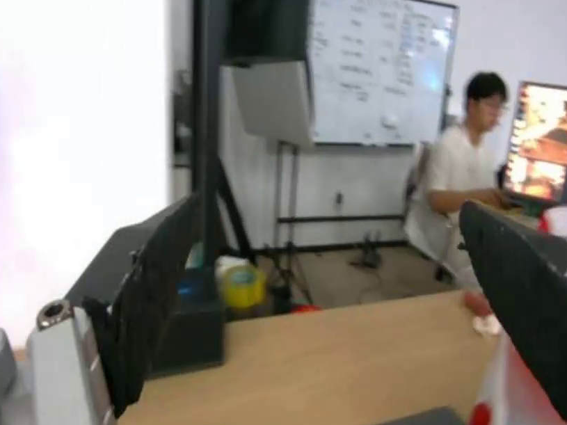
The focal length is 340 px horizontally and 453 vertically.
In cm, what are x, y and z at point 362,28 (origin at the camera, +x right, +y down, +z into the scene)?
(66.4, -114.8, 277.2)

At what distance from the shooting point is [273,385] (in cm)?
56.2

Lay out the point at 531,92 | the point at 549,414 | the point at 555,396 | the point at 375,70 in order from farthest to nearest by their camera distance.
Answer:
the point at 375,70 > the point at 531,92 > the point at 549,414 > the point at 555,396

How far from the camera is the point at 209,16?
2.035 feet

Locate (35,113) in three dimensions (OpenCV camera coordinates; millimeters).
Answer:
(-376, -113, 532)

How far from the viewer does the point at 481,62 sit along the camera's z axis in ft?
10.321

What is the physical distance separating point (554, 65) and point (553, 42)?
0.182 metres

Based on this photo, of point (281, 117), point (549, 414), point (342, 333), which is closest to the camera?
point (549, 414)

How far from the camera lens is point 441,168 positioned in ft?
6.523

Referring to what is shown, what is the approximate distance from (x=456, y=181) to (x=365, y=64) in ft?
4.054

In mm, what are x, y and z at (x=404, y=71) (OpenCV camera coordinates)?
(1092, -949, 2973)

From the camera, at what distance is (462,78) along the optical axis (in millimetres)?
3144

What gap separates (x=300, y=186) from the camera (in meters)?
3.128

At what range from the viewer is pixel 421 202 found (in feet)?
6.894

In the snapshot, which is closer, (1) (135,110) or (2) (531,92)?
(1) (135,110)

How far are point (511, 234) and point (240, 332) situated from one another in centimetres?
61.8

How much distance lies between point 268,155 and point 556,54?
310.8 centimetres

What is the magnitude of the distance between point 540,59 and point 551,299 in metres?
4.279

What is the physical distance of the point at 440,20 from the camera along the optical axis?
2944 millimetres

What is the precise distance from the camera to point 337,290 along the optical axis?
2.695m

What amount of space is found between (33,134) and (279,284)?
2.020 meters

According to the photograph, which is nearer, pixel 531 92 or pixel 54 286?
pixel 54 286

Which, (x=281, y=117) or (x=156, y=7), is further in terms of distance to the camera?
(x=281, y=117)
